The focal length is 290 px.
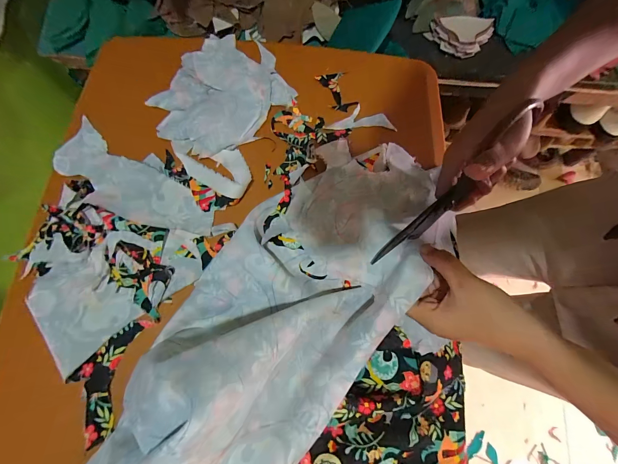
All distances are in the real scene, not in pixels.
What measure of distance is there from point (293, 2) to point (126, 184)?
434 millimetres

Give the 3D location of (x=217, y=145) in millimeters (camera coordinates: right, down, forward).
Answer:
(-113, -106, 357)

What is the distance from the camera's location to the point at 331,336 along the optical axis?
0.285 m

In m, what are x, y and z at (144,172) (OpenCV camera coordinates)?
(-0.198, -0.071, 0.347)

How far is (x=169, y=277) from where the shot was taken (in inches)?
12.41

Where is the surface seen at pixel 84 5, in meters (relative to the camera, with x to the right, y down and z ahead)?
(-0.401, -0.404, 0.515)

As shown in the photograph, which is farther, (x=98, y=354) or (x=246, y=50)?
(x=246, y=50)

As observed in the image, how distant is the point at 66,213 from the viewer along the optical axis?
31.5cm

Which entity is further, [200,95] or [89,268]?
[200,95]

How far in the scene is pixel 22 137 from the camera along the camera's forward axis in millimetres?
645

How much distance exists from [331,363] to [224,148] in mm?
272

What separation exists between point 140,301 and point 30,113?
635 millimetres

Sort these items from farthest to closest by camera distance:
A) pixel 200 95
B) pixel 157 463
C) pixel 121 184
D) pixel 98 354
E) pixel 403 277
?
pixel 200 95 > pixel 121 184 > pixel 98 354 > pixel 403 277 > pixel 157 463

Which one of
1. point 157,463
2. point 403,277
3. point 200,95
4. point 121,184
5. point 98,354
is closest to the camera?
point 157,463

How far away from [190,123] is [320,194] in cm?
19.0

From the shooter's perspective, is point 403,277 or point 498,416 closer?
point 403,277

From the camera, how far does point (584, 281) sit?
15.01 inches

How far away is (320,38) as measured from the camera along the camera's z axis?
52.8 centimetres

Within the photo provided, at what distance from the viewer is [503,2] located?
50.8 centimetres

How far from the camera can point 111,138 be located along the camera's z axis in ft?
1.772

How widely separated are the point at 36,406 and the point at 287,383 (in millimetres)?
337

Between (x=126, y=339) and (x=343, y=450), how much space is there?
24.2 cm

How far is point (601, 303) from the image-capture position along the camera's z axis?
362 mm
